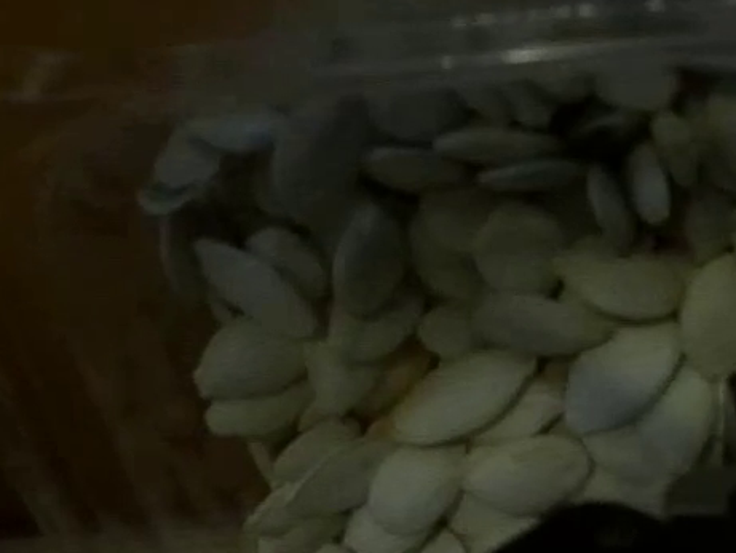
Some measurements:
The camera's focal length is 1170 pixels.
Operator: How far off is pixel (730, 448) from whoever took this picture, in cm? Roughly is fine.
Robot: Pixel (730, 448) sits about 16 cm away.
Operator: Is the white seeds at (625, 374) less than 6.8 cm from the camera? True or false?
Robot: False
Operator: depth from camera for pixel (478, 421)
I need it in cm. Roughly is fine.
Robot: It's 17 cm away.
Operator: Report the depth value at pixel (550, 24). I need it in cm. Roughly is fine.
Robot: Pixel (550, 24) sits about 16 cm away.
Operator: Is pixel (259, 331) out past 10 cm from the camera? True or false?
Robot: True
